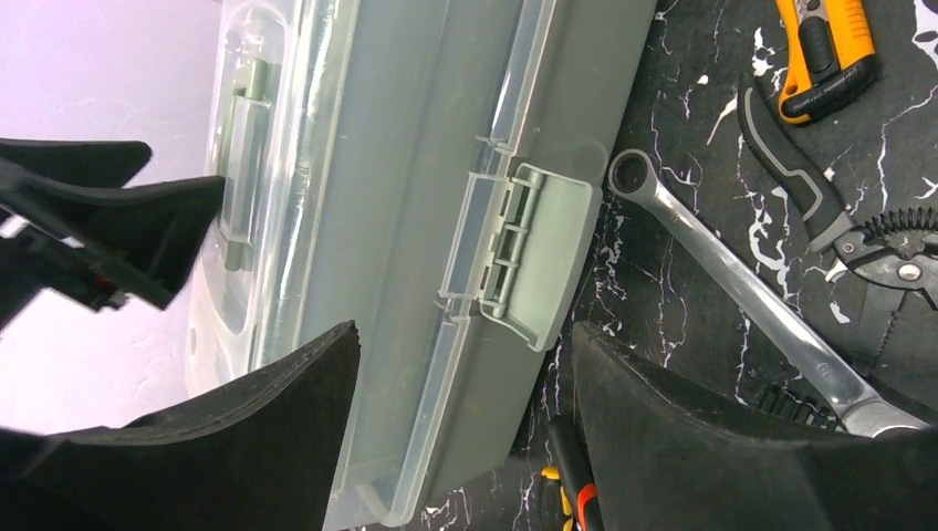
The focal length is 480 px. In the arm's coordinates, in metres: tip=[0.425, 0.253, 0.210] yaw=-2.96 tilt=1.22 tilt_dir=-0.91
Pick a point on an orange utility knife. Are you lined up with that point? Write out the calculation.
Orange utility knife: at (832, 55)
Where the gripper would land if it went straight down: (729, 326)
Error right in the image ≈ 0.063 m
Error up in the image ≈ 0.127 m
Image right, in the arm's axes = (cos(yaw), sin(yaw)) = (cos(-2.96), sin(-2.96)) = (-0.984, -0.181)
Image up, in the arm's axes = (-sin(yaw), cos(yaw)) = (0.181, -0.984)
Move = error right × image right + error up × image up = 0.063 × (-0.984, -0.181) + 0.127 × (0.181, -0.984) = (-0.039, -0.136) m
New position = tip + move = (0.425, 0.253) + (-0.039, -0.136) = (0.386, 0.117) m
Length of the move = √((-0.039)² + (-0.136)²) = 0.141 m
Lined up (within 0.02 m)? 0.141 ≥ 0.02, so no
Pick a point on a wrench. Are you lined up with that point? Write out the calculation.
Wrench: at (871, 417)
Where the gripper would land if it went straight down: (729, 326)
Error right in the image ≈ 0.062 m
Error up in the image ≈ -0.041 m
Image right, in the arm's axes = (cos(yaw), sin(yaw)) = (cos(-2.96), sin(-2.96)) = (-0.984, -0.181)
Image up, in the arm's axes = (-sin(yaw), cos(yaw)) = (0.181, -0.984)
Move = error right × image right + error up × image up = 0.062 × (-0.984, -0.181) + (-0.041) × (0.181, -0.984) = (-0.068, 0.029) m
New position = tip + move = (0.425, 0.253) + (-0.068, 0.029) = (0.357, 0.282) m
Length of the move = √((-0.068)² + 0.029²) = 0.074 m
Lined up (within 0.02 m)? 0.074 ≥ 0.02, so no
